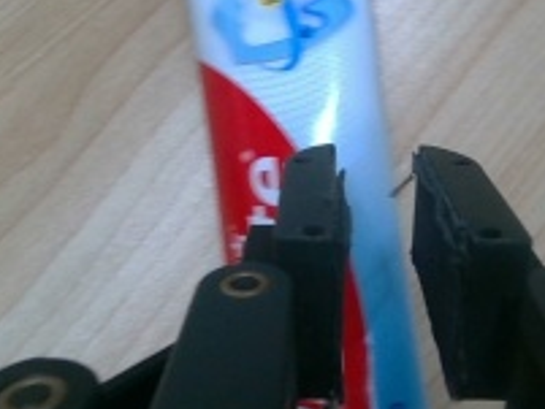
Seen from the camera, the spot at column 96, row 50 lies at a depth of 16.1 centimeters.
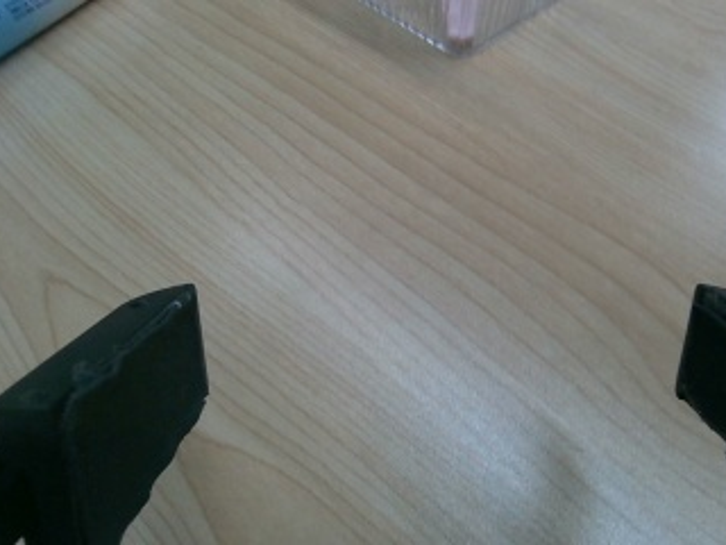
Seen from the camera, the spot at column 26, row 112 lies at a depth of 21.0 centimeters.
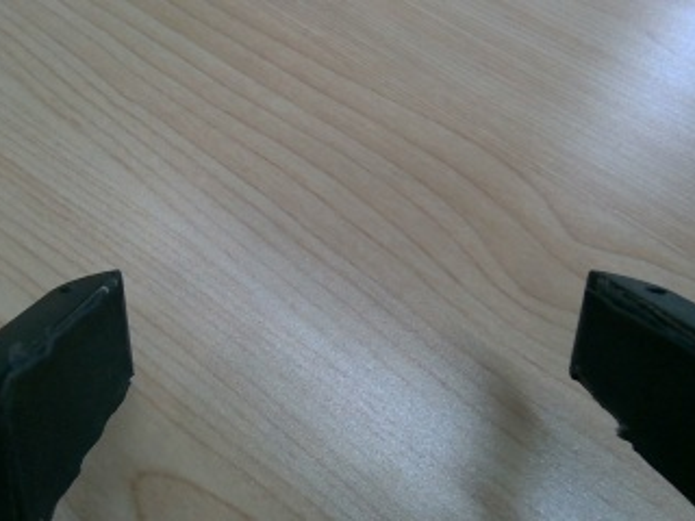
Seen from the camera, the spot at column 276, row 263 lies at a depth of 12.7 centimeters.
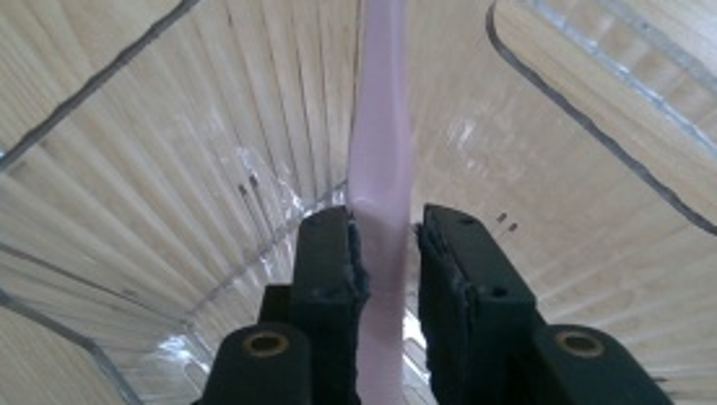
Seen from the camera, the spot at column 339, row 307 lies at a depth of 7.3 centimeters.
